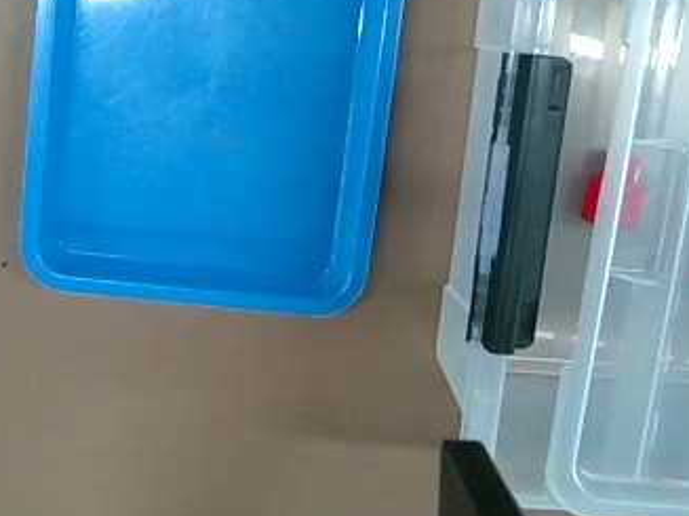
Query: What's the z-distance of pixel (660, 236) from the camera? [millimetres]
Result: 514
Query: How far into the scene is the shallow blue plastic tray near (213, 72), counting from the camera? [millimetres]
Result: 605
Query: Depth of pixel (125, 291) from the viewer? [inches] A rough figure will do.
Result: 24
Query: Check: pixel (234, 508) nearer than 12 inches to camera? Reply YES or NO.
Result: NO
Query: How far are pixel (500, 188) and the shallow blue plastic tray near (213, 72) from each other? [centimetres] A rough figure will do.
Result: 24
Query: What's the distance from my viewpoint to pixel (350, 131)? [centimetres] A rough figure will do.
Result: 63
